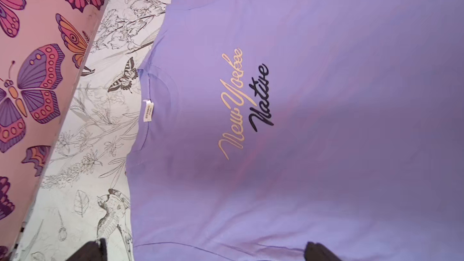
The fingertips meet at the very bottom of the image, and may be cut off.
The off-center distance of the lavender cloth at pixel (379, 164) from the gripper centerline is 22.7 cm right.
The forward offset of the lavender cloth from the gripper's fingertips along the gripper's axis is 17.1 cm.
